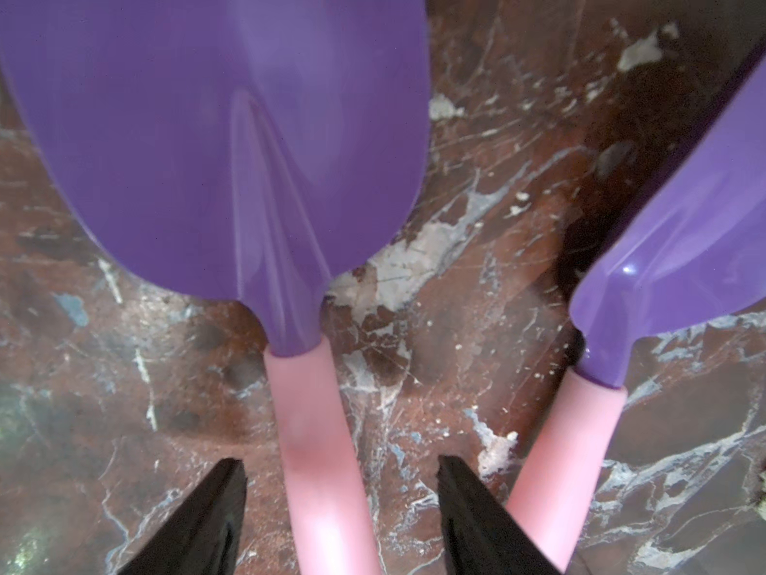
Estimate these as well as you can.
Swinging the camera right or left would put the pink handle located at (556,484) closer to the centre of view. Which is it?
Right.
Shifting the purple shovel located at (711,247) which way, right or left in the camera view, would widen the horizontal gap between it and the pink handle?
Right.
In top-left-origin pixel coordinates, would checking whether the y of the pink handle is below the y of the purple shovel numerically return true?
No.
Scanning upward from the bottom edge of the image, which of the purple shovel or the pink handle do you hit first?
The pink handle.
